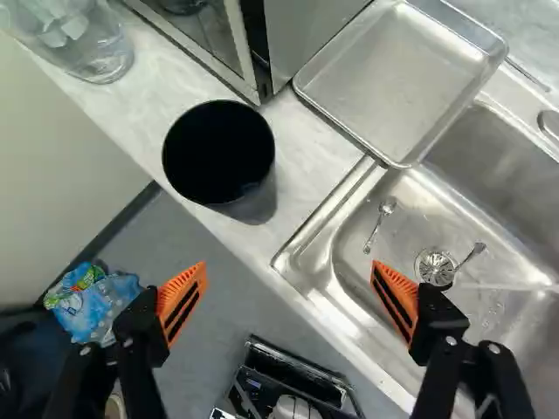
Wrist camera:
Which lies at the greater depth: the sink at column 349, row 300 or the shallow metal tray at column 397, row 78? The shallow metal tray.
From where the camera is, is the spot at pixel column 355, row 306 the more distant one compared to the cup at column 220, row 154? Yep.
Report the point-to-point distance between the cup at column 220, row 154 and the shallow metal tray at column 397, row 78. 327mm.
